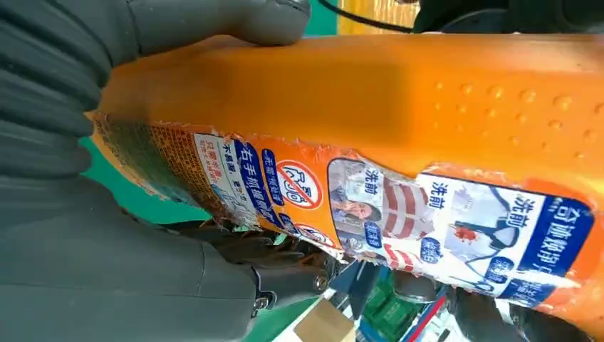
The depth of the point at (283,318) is 31.7 in.
